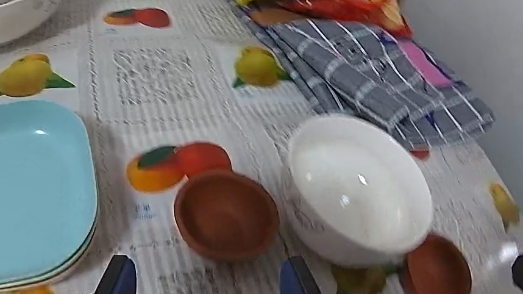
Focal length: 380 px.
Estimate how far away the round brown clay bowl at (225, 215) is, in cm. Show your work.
Physical size ≈ 7.1 cm
Opposite edges: (178, 193), (273, 240)
Apparent size = √((273 - 178)² + (240 - 193)²) = 106 px
Depth = focal length · physical size / apparent size = 380 · 7.1 / 106 = 25.5 cm
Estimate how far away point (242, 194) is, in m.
0.272
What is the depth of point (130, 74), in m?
0.361
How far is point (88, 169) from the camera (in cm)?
23.7
